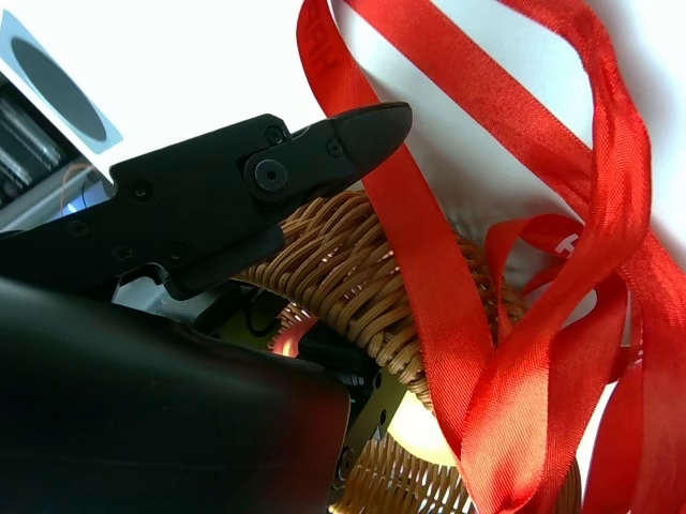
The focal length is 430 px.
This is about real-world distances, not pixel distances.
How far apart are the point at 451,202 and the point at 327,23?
0.268 feet

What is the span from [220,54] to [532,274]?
161mm

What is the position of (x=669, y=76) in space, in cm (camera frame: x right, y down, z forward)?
(7.8, -4.5, 10.1)

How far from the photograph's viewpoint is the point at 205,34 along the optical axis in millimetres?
177

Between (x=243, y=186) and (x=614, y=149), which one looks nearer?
(x=243, y=186)

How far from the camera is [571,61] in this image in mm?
109

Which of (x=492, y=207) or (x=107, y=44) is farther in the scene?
(x=107, y=44)

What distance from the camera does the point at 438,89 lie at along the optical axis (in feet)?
0.451

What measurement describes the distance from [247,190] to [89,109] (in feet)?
0.937

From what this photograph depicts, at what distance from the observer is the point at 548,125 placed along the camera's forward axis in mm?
121

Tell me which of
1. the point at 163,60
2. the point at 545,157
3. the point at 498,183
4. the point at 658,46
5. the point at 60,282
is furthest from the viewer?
the point at 163,60

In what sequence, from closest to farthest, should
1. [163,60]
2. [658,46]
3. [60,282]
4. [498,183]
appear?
[60,282], [658,46], [498,183], [163,60]

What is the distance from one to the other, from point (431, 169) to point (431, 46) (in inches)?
1.95

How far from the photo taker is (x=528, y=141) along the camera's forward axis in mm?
125

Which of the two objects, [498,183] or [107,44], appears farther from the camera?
[107,44]

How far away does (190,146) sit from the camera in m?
0.076

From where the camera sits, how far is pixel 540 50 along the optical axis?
112mm

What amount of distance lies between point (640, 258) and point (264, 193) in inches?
4.53

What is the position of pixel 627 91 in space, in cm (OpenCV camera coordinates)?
(7.2, -4.3, 10.7)

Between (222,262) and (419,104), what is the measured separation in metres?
0.097

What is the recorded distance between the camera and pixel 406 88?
0.143 metres

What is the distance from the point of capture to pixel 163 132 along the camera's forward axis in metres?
0.261

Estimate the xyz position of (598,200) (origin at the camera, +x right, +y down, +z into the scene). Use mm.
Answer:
(70, -16, 116)
